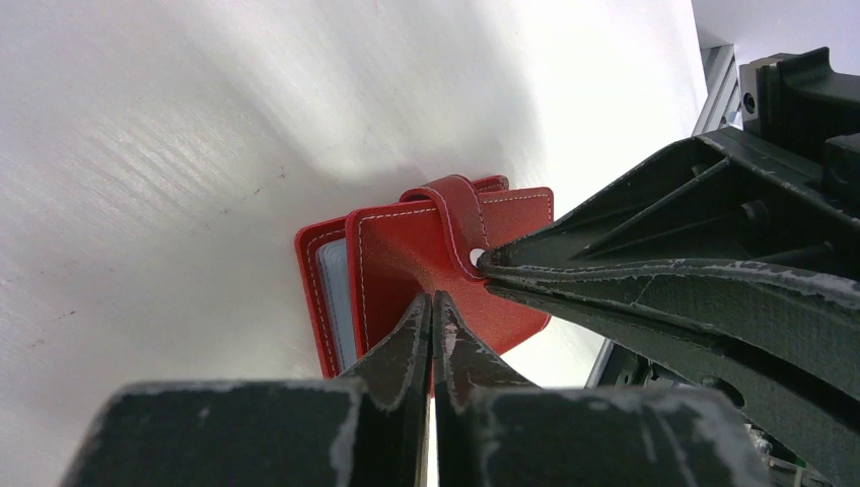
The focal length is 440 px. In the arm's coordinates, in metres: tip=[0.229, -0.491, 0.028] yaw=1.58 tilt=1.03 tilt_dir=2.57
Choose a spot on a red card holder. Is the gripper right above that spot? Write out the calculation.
Red card holder: at (413, 237)
Going straight down, the gripper lands at: (431, 299)
Gap right in the image ≈ -0.009 m
Gap up in the image ≈ 0.021 m
Image right, in the arm's axes = (cos(yaw), sin(yaw)) = (cos(1.58), sin(1.58)) = (-0.009, 1.000)
Image up, in the arm's axes = (-sin(yaw), cos(yaw)) = (-1.000, -0.009)
Move = gap right * image right + gap up * image up = -0.009 * (-0.009, 1.000) + 0.021 * (-1.000, -0.009) = (-0.021, -0.009) m
Target = tip + move = (0.229, -0.491) + (-0.021, -0.009) = (0.208, -0.500) m
Distance to move = sqrt((-0.021)^2 + (-0.009)^2) = 0.023 m
Lined up (within 0.02 m)? 0.023 >= 0.02, so no
